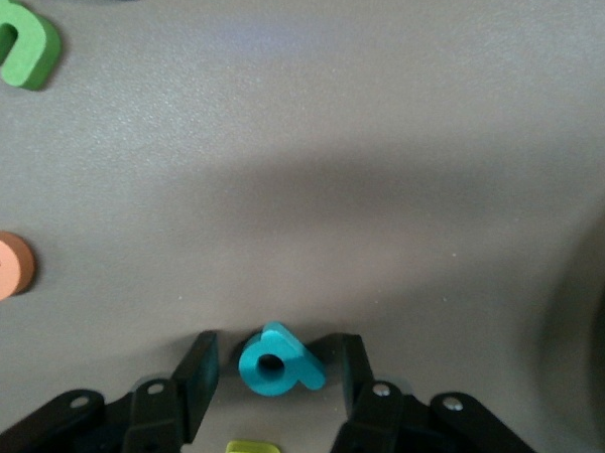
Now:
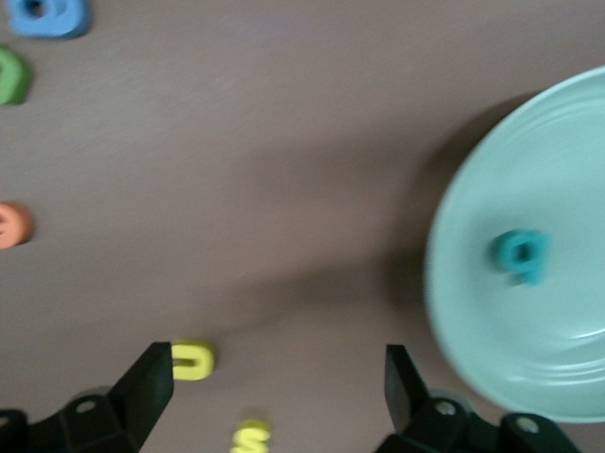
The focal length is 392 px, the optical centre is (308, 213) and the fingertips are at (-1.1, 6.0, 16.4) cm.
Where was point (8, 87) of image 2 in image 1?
[28, 62]
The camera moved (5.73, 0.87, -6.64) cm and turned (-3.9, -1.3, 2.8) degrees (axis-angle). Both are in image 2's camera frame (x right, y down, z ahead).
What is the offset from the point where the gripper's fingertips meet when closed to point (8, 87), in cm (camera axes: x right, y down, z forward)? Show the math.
In image 1: (28, 62)
Lens distortion: small
Without the rotation = (28, 62) rotated by (3.9, 1.3, -2.8) degrees = (26, 47)
Shift in y = 47 - 87 = -40 px
Pixels from centre = 47 - 213 = -166 px
Depth = (focal length · move down - pixels from centre · move ahead) / shift = (392 · 0.87 - (-166) · (-6.64)) / (-40) = (341.04 - 1102.24) / (-40) = -761.2 / (-40) = 19.0 cm
Right of the camera ≈ -14.7 cm
Down from the camera ≈ -6.3 cm
From the fingertips = (right, down, depth) - fingertips = (-14.7, -6.3, 19.0) - (-1.1, 6.0, 16.4) = (-13.6, -12.3, 2.6) cm
Between the fingers? no
